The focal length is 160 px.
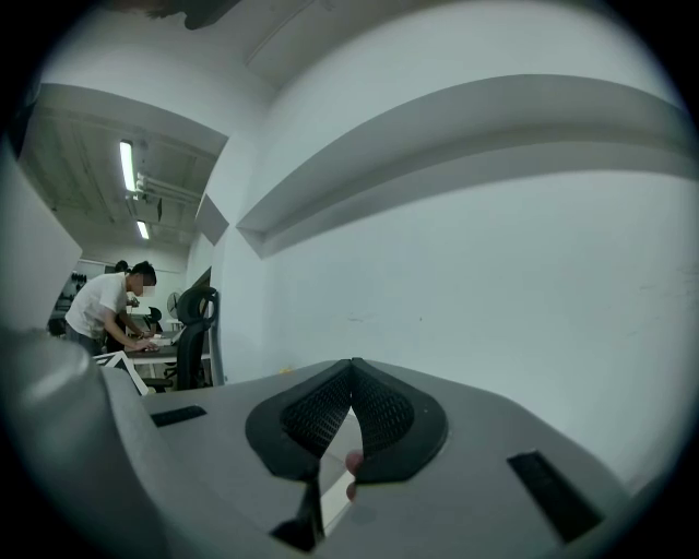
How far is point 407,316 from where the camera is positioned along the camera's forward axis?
362 millimetres

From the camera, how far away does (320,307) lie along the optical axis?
52.1 centimetres

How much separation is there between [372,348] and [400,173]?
485 mm

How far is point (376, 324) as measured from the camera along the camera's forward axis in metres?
0.405

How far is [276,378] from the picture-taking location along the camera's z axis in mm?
79

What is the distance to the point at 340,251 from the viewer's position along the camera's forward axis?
1.639 ft

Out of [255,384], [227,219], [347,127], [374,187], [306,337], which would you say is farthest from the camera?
[227,219]

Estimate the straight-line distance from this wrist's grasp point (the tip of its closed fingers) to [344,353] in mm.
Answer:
377

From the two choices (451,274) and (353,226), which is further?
(353,226)

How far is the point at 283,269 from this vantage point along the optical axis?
2.197ft

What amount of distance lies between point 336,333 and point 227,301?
1.785ft

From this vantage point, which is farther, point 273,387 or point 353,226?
point 353,226

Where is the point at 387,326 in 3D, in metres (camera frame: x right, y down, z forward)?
(0.088, 0.118, 0.387)

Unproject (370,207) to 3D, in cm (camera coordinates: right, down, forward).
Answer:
(5.7, -20.4, 45.3)

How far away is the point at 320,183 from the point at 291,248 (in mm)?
286

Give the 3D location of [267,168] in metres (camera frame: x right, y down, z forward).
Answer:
(-0.348, -0.455, 0.566)

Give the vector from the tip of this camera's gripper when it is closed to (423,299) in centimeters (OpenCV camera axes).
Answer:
(16.7, -0.6, 24.0)

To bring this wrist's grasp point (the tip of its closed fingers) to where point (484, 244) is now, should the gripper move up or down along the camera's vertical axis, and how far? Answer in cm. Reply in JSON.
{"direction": "up", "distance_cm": 12.4}

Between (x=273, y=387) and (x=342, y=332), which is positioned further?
(x=342, y=332)

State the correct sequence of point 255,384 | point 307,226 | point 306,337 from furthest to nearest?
point 307,226
point 306,337
point 255,384

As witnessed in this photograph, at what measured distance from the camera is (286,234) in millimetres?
687

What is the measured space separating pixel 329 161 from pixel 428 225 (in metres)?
0.325

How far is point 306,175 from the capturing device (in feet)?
1.493

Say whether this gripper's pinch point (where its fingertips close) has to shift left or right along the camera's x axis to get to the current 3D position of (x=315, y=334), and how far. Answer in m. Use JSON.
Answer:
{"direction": "left", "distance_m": 0.112}

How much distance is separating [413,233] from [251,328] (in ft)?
2.599

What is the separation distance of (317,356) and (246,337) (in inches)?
16.60

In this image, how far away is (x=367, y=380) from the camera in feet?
0.285
